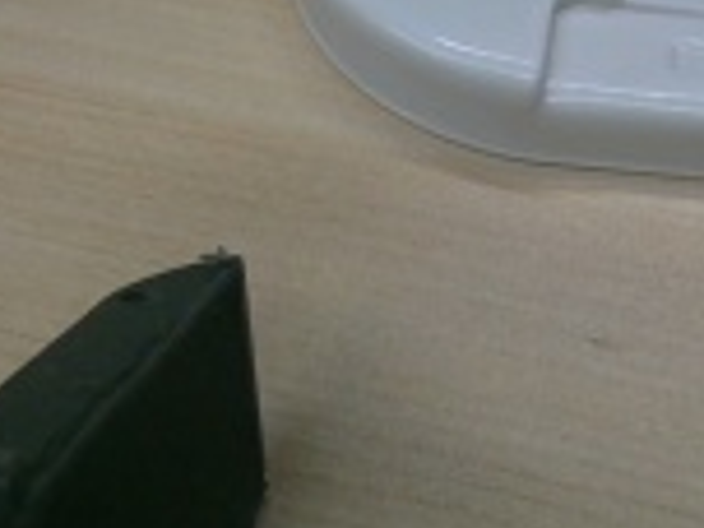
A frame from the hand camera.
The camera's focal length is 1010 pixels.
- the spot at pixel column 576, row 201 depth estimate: 4 in
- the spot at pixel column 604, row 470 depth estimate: 4 in
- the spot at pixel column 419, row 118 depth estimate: 5 in
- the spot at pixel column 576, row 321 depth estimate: 4 in
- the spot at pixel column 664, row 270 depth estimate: 4 in
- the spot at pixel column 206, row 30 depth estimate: 5 in
